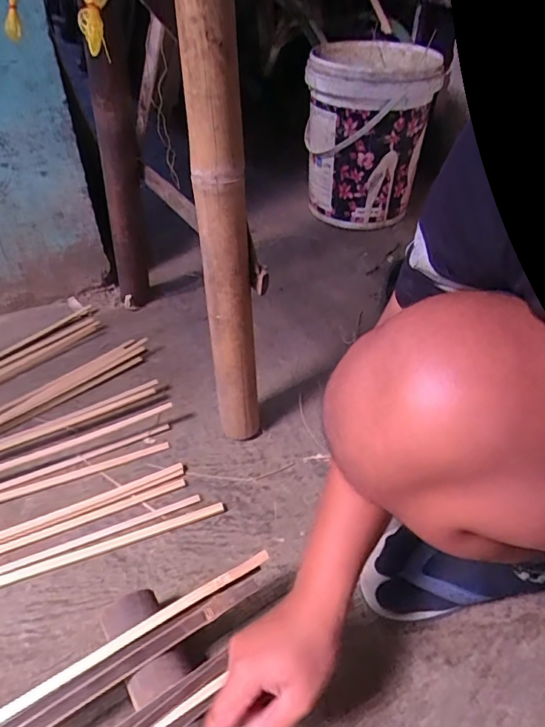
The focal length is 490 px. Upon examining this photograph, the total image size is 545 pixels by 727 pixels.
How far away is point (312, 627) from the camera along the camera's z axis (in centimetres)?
40.7

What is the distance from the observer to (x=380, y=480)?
288 millimetres

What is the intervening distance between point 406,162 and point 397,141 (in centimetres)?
7.4

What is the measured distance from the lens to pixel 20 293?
980 millimetres

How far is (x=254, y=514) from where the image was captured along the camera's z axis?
0.681 meters

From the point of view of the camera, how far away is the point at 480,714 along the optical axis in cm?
50.9

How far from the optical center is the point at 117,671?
48.4 cm

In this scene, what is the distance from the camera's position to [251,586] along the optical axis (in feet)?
1.777

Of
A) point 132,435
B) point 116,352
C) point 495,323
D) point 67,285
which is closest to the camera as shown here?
point 495,323

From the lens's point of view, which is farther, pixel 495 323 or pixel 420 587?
pixel 420 587

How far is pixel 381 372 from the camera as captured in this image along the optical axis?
26.9 cm

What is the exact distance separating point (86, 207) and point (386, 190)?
715mm

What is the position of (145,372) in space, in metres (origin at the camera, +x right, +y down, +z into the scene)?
(-0.226, 0.016, 0.877)

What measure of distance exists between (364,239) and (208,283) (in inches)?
30.16

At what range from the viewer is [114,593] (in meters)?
0.606

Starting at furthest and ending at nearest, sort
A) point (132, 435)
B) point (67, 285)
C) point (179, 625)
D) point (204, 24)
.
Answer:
point (67, 285), point (132, 435), point (179, 625), point (204, 24)

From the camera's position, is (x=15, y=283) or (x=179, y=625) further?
(x=15, y=283)

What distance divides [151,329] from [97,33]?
1.951ft

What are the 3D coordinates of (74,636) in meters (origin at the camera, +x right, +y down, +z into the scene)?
(-0.228, 0.314, 0.568)

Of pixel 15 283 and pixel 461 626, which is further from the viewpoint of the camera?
pixel 15 283

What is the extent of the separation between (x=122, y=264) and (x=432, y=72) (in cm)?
79.1

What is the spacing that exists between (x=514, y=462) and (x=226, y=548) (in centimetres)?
47.6

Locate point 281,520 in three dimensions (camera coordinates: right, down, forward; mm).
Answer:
(13, 215, 675)
